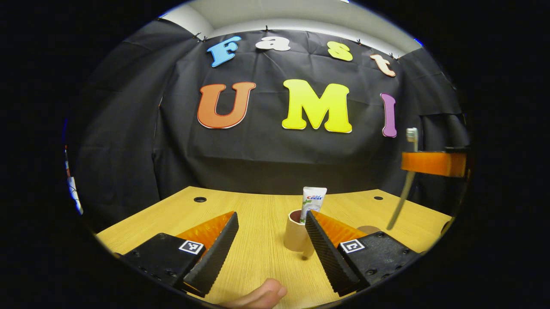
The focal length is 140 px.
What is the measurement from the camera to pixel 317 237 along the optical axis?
0.320 feet

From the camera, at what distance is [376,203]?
1.446 feet

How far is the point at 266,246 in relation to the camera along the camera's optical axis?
249 mm

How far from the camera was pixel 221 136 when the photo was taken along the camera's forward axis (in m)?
0.58

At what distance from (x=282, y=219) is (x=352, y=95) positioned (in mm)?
782

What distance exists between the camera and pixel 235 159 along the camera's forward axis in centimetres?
59.0

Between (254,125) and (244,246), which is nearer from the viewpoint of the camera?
(244,246)

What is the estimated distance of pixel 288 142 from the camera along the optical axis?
23.83 inches

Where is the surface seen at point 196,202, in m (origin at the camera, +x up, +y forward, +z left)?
(-0.192, 0.432, 0.286)

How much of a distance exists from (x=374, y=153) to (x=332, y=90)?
44.8 cm

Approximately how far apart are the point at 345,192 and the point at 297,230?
0.53 meters

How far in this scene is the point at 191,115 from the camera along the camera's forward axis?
554 mm

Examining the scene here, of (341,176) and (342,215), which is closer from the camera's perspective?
(342,215)

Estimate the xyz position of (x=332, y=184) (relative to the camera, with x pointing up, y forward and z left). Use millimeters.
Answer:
(-153, 636, -299)

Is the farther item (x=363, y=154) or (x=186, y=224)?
(x=363, y=154)

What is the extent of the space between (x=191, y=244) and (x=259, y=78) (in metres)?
0.74

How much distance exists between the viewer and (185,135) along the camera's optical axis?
0.55m

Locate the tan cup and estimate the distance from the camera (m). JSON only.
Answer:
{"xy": [295, 234], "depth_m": 0.228}
